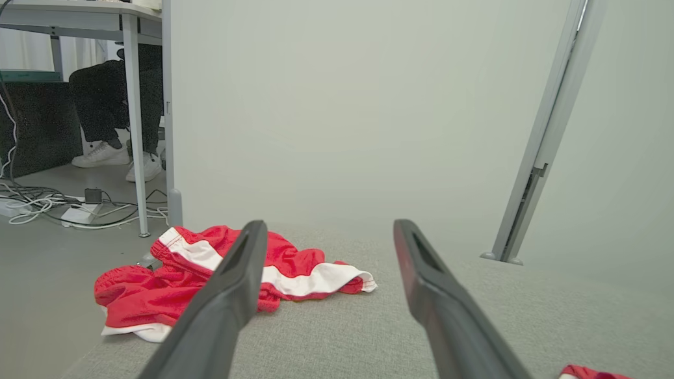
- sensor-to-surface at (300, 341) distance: 30 centimeters.
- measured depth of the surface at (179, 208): 103 centimeters.
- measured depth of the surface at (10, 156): 153 centimeters.
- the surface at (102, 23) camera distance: 108 centimeters.
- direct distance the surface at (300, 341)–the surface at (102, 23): 132 centimeters.
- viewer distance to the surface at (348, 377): 26 centimeters.
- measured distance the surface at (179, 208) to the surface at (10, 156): 126 centimeters.
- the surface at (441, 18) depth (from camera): 74 centimeters.
